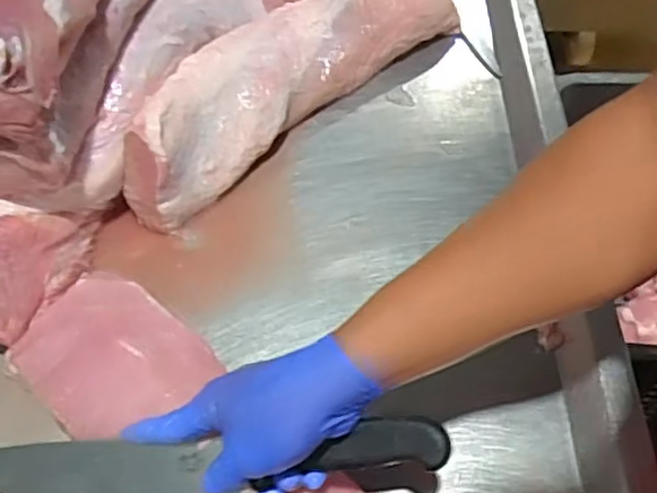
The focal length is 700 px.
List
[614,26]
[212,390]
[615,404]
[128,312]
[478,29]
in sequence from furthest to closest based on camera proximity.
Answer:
[614,26] → [478,29] → [128,312] → [615,404] → [212,390]

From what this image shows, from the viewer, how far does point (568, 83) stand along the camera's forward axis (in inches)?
31.04

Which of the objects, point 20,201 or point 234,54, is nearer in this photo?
point 20,201

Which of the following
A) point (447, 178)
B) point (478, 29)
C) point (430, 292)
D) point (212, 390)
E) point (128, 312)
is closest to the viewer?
point (430, 292)

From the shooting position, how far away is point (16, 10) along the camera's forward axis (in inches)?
19.84

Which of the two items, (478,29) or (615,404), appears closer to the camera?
(615,404)

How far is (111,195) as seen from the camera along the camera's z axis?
63.4 centimetres

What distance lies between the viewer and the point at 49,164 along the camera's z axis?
551mm

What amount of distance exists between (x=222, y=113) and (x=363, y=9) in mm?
189

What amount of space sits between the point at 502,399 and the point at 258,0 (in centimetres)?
48.0

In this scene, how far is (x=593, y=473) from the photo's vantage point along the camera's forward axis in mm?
496

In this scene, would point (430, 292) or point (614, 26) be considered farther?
point (614, 26)

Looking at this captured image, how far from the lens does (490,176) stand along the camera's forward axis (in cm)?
64.9

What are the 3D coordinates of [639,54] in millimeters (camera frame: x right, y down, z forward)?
(771, -475, 1695)

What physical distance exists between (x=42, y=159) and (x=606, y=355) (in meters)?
0.454

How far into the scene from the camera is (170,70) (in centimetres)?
63.7

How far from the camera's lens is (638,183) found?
34.6 centimetres

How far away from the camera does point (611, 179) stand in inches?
13.77

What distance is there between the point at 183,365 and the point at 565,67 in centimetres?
148.6

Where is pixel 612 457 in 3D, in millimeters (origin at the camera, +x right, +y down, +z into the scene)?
(203, 151, 496)

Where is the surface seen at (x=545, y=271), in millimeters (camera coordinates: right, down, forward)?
(116, 14, 371)

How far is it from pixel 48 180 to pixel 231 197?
16.3 centimetres

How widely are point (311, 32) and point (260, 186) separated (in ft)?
0.542
